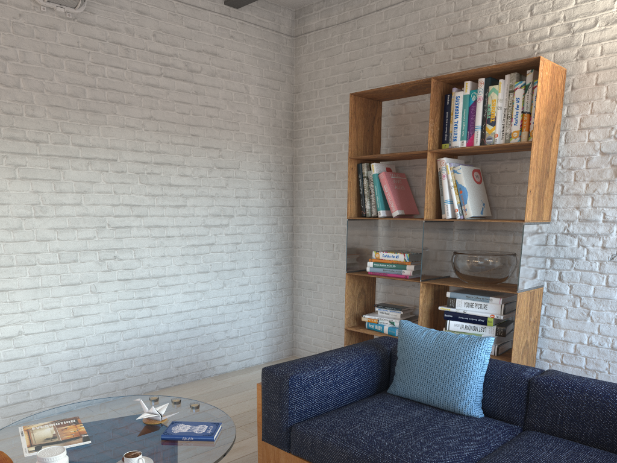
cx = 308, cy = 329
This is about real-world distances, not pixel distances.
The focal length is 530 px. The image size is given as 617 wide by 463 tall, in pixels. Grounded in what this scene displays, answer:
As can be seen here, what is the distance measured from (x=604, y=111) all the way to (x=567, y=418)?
180 centimetres

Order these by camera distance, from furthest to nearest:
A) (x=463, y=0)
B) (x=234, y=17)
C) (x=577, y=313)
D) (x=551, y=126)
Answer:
(x=234, y=17) → (x=463, y=0) → (x=577, y=313) → (x=551, y=126)

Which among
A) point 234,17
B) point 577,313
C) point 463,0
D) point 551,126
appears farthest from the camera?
point 234,17

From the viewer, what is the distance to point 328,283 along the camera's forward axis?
15.2ft

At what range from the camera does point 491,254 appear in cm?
318

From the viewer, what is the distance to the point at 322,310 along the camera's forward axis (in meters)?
4.76

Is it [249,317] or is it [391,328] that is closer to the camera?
[391,328]

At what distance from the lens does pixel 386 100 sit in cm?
383

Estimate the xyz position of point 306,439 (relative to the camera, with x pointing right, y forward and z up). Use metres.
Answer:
(-0.01, 2.42, -0.51)

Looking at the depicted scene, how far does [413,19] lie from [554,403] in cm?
285

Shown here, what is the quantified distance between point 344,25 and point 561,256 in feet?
8.10

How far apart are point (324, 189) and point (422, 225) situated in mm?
1040

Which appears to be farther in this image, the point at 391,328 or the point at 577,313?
the point at 391,328

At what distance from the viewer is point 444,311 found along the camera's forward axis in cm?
343

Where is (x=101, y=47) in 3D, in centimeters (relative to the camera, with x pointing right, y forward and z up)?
(-134, 341, 183)

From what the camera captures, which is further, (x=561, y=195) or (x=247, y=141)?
(x=247, y=141)

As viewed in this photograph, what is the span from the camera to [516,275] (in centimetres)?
344

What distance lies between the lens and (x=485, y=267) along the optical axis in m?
3.19

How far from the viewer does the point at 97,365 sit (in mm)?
3732

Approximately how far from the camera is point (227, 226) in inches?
170

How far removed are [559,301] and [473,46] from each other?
1.74 m

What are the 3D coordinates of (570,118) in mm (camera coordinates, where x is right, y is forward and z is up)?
(1532, 3067, 1231)

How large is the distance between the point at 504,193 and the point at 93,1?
2894 mm
